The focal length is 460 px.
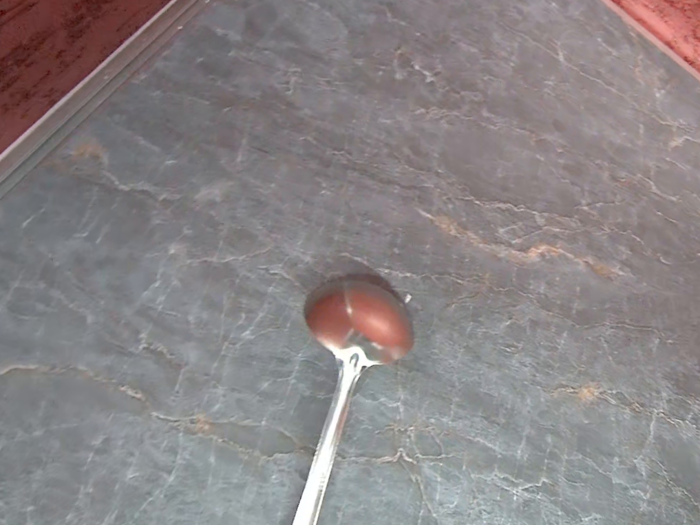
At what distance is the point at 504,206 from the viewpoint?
36.6 centimetres

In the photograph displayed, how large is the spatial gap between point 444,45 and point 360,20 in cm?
7.3

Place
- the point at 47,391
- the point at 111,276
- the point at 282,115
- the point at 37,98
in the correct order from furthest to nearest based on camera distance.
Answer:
the point at 37,98 > the point at 282,115 > the point at 111,276 > the point at 47,391

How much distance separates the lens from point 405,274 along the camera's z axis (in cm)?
34.1

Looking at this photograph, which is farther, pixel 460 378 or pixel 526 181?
pixel 526 181

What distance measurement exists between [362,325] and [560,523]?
193mm

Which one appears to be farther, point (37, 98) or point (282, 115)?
point (37, 98)

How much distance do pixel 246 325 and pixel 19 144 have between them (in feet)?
0.668

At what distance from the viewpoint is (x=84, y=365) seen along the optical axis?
308mm

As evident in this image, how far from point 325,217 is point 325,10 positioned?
168 millimetres

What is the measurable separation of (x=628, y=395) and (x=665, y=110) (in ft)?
0.896

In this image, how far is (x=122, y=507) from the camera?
28.5 centimetres

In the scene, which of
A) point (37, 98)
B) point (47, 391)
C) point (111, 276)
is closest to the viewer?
point (47, 391)

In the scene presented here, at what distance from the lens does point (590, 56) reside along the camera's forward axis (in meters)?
0.424

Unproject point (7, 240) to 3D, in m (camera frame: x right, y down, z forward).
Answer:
(-0.195, -0.010, 0.328)

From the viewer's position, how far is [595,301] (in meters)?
0.346

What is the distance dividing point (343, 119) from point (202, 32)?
0.114 meters

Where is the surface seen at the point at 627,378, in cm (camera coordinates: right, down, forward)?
(22.0, 8.6, 32.8)

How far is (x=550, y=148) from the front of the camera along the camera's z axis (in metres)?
0.387

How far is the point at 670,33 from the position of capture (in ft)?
1.470

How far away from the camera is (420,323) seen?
330mm

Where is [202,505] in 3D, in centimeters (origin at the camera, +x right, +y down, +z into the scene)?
(-8.3, 13.4, 28.7)

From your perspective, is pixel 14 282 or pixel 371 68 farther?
pixel 371 68
